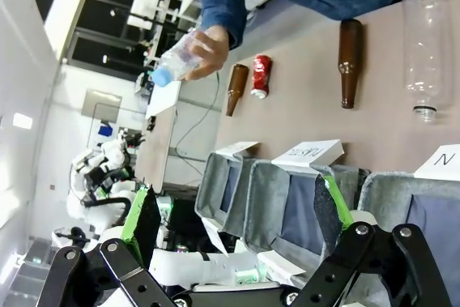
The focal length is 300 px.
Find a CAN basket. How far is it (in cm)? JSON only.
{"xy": [382, 192], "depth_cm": 37.6}
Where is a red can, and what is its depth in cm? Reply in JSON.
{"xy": [261, 74], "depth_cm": 80.8}
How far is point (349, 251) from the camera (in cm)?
8.5
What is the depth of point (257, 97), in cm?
85.3
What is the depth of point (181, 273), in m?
0.848
